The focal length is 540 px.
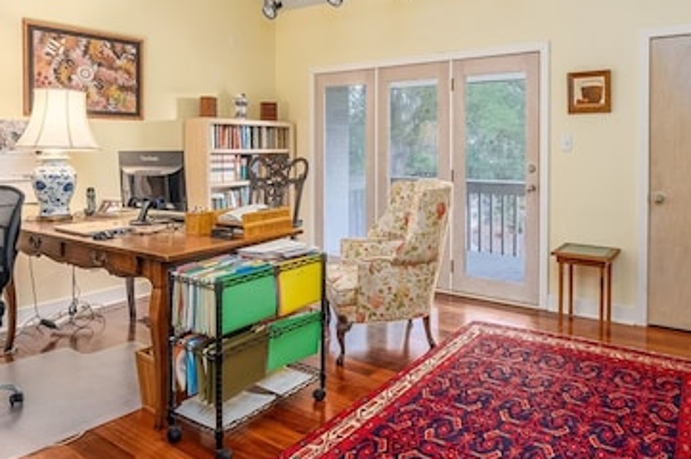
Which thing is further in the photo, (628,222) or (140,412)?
(628,222)

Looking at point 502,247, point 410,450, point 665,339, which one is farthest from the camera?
point 502,247

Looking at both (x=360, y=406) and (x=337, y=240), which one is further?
(x=337, y=240)

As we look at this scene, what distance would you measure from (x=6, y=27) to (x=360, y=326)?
317 centimetres

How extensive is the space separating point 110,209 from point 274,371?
194cm

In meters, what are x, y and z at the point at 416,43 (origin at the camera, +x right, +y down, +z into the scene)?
(0.61, -1.61, 4.46)

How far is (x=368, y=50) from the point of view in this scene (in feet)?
15.7

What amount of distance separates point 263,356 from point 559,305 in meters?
2.27

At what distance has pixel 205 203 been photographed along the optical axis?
15.5 feet

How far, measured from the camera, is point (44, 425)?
105 inches

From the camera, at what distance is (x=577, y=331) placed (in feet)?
11.7

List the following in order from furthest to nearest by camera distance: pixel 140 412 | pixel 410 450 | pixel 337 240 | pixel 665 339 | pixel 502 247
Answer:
pixel 337 240
pixel 502 247
pixel 665 339
pixel 140 412
pixel 410 450

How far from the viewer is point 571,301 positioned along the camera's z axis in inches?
148

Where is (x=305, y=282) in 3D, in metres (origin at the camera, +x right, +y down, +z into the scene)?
(-0.18, 0.23, 2.64)

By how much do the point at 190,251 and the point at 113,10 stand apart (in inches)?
111

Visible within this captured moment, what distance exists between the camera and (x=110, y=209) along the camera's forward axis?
3.92 m

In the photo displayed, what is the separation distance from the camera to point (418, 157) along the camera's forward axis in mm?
4634

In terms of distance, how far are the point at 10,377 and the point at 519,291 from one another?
3317mm

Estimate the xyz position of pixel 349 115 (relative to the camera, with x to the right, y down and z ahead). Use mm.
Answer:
(50, -1090, 5046)

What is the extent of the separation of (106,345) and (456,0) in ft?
11.6

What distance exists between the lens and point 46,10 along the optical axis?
3.95m

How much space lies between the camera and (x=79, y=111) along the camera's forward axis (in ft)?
11.5
